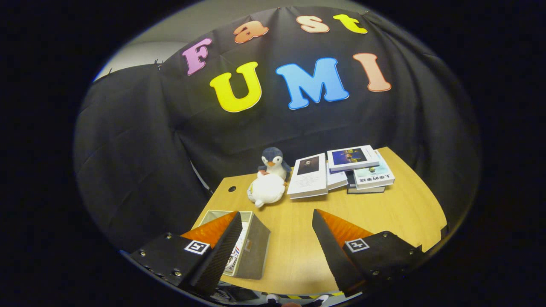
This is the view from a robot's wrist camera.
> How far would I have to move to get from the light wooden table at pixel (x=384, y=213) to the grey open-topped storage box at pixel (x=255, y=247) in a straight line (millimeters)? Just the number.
465
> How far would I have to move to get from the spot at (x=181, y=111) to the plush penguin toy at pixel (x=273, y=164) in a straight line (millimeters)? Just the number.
847
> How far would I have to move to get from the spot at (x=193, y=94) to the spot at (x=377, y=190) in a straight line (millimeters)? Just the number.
1229
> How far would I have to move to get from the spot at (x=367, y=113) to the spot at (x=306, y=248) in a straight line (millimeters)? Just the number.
830
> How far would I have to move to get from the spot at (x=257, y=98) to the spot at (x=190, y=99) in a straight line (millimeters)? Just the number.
504
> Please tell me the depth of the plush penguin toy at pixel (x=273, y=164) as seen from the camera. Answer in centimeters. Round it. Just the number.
67
